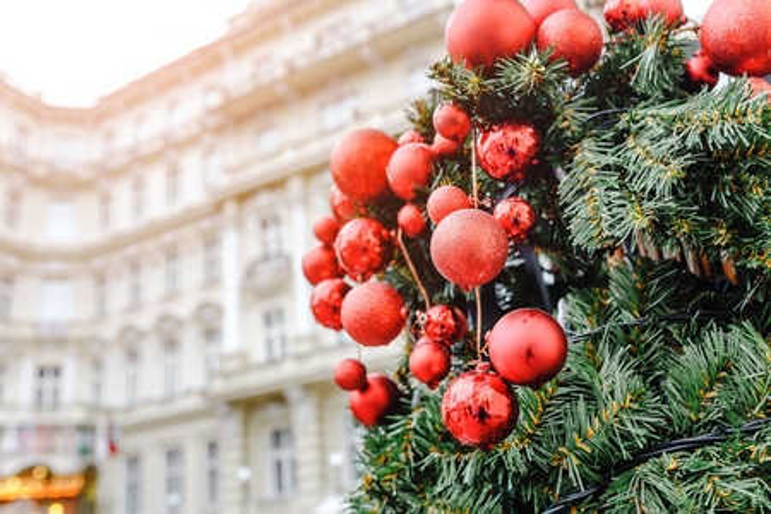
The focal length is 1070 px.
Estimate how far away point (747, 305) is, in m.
1.127
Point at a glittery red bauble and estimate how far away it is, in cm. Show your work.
Position in the image: (480, 408)
Edge pixels: (472, 372), (489, 449)
Span in the image = sqrt((489 - 472)^2 + (449 - 372)^2) = 79 px
Real span ≈ 7.8 cm
Distance from the camera = focal length * real span / span in the image = 1070 * 7.8 / 79 = 105.6 cm
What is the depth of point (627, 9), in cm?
128.9
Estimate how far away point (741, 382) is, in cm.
102.1
